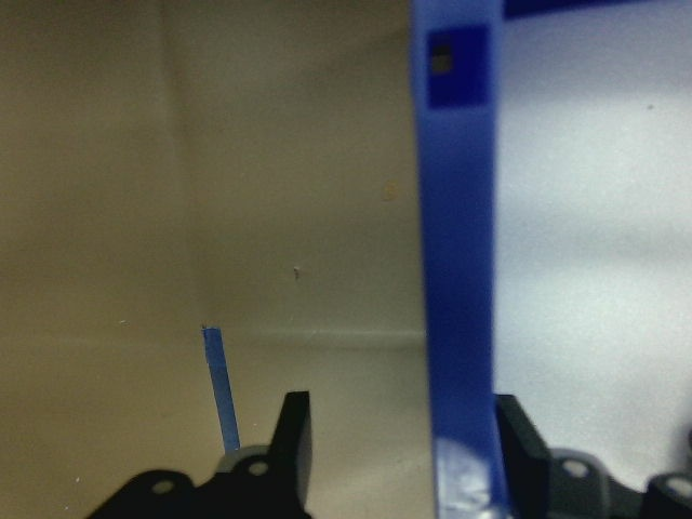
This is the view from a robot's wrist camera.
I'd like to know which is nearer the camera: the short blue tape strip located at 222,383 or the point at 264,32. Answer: the point at 264,32
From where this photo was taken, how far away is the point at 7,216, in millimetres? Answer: 246 mm
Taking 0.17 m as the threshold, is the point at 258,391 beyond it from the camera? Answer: yep
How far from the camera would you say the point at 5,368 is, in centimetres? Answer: 28.2 cm
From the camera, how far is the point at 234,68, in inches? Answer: 8.1 in
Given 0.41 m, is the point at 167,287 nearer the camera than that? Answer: yep
